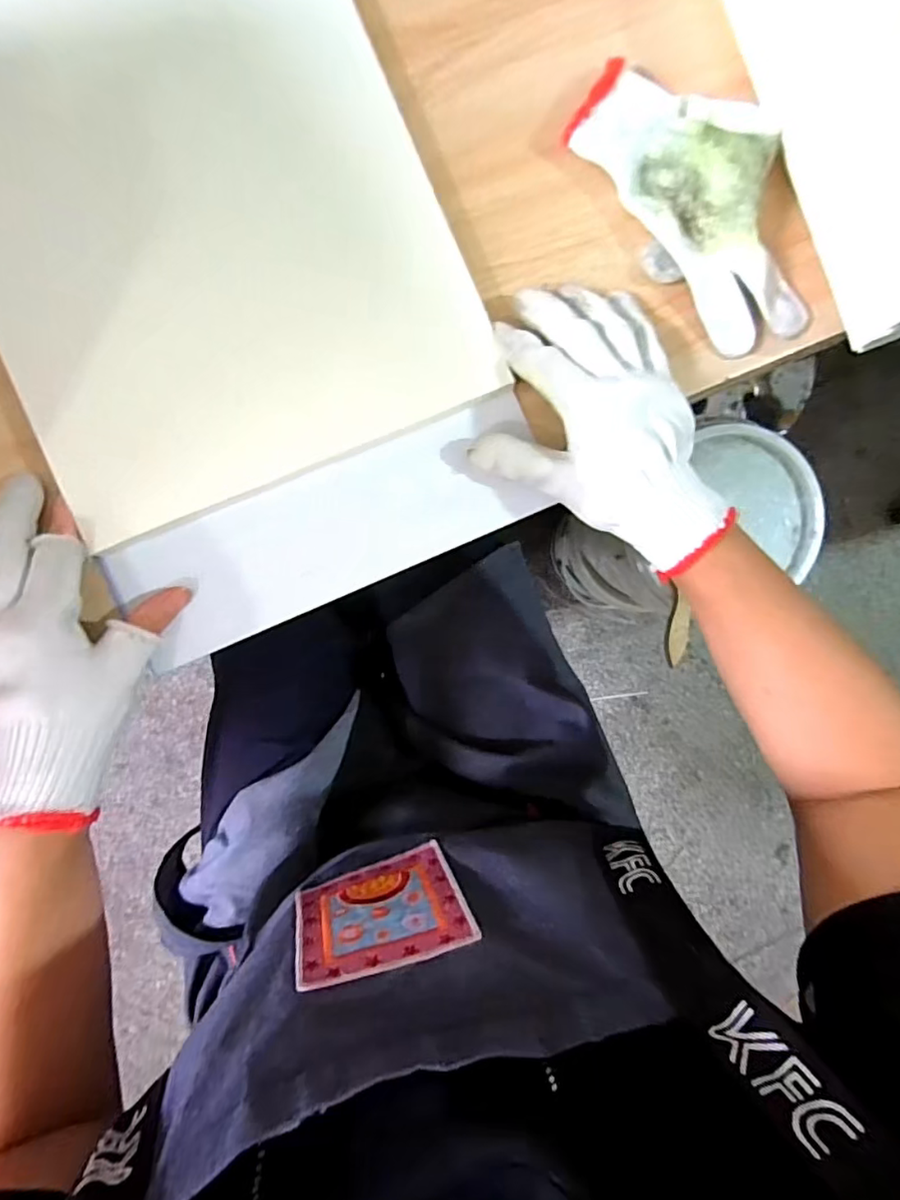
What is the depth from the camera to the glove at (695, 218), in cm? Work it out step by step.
Opposite edges: (611, 59), (808, 329)
Physical size parallel to the image plane ≈ 20.3 cm
Size in the image = √((808 - 611)² + (329 - 59)²) = 334 px
Focal length ≈ 570 px
Distance from the camera = focal length × physical size / size in the image = 570 × 20.3 / 334 = 34.6 cm
